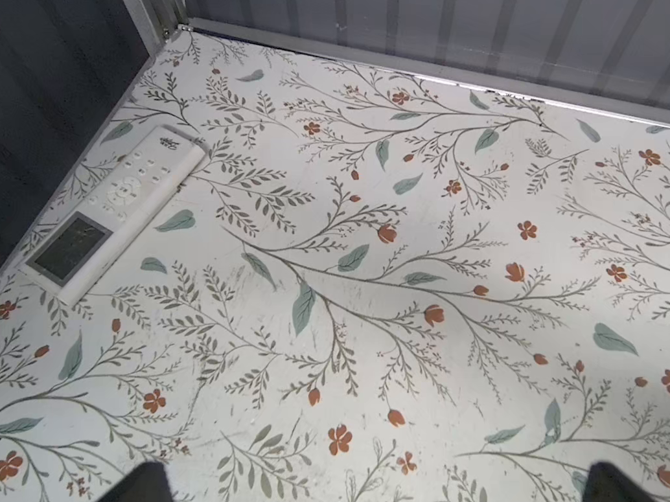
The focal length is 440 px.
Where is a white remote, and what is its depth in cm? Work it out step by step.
Pixel: (91, 235)
Opposite edges: (91, 191), (139, 233)
Size in the image = sqrt((139 - 91)**2 + (233 - 191)**2) = 64 px
Physical size ~ 5.3 cm
Depth = focal length * physical size / size in the image = 440 * 5.3 / 64 = 36.4 cm
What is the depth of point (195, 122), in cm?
41.4
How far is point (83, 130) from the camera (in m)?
0.453
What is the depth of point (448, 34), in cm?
46.0
